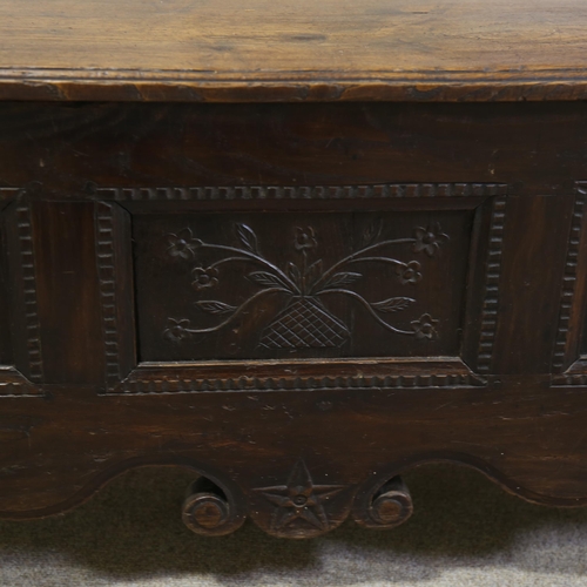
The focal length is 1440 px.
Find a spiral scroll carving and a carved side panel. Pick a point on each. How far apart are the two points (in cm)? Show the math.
Spiral scroll carving: pixel (210, 510), depth ≈ 166.4 cm
Carved side panel: pixel (297, 287), depth ≈ 156.8 cm
Difference across the image ≈ 27.6 cm
Depth difference = 166.4 - 156.8 = 9.6 cm
Straight-line distance = √(difference across the image² + depth difference²) = √(27.6² + 9.6²) = 29.2 cm
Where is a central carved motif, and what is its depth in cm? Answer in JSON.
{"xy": [304, 285], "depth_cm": 156.7}
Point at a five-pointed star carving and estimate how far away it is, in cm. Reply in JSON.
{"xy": [299, 499], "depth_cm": 166.3}
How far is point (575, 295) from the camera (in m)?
1.577
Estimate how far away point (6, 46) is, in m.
1.514
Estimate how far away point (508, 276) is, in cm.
156.4
